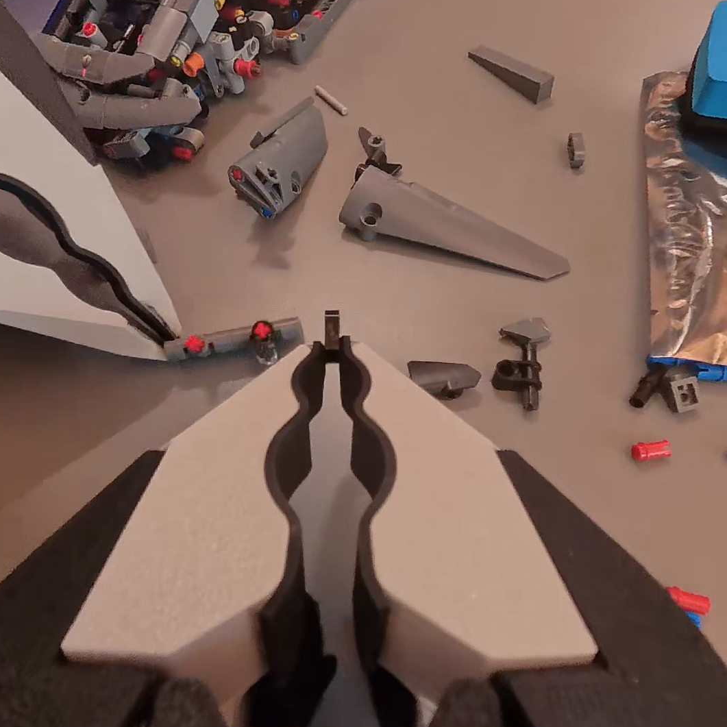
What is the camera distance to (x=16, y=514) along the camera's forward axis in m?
0.176

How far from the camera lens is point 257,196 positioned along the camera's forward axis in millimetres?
211

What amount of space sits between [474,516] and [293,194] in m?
0.182

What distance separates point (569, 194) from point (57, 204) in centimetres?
18.6

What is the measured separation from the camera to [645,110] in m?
0.248

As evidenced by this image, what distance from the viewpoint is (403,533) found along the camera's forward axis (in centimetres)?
7.8

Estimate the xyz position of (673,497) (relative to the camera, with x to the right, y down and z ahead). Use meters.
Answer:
(0.090, 0.040, 0.165)

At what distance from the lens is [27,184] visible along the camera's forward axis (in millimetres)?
162

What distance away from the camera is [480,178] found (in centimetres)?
23.8

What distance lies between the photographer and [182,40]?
0.244 m

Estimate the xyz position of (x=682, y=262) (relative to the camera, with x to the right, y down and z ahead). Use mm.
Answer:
(108, -33, 198)

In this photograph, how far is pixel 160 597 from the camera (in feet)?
0.218

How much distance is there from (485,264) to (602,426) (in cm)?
7.4

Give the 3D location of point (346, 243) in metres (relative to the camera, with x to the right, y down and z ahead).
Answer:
(-0.008, -0.047, 0.226)

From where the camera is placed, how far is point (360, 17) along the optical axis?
0.305 meters
